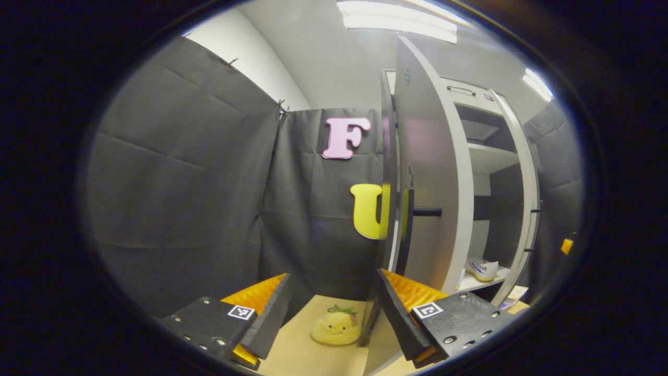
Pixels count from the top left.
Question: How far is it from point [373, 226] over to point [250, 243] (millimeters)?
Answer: I'd say 695 mm.

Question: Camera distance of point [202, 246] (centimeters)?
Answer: Looks like 51.0 cm.

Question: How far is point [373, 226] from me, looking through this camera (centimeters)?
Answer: I'd estimate 87.6 cm.

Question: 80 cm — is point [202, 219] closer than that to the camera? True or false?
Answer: true

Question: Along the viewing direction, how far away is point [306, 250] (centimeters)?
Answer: About 89.4 cm from the camera.

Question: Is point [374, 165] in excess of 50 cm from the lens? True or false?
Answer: true

